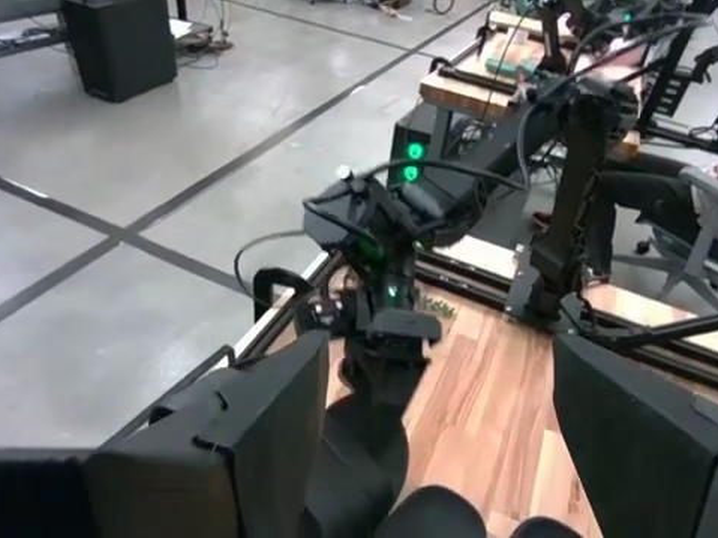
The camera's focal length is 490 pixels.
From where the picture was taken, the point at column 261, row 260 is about 87.6 in away.
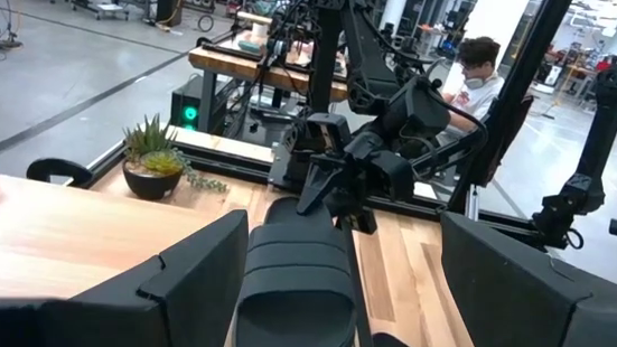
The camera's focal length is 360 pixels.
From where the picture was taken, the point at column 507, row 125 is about 27.8 in away.
